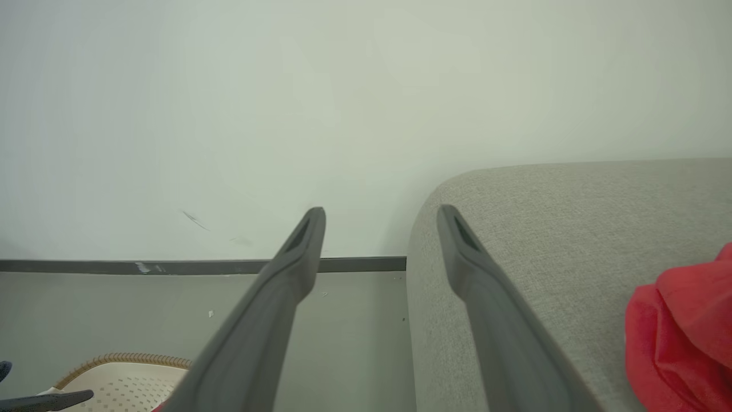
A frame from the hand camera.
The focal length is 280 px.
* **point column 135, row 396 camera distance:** 43.5 cm
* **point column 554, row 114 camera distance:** 43.8 cm
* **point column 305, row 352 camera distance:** 54.2 cm
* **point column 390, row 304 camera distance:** 61.6 cm
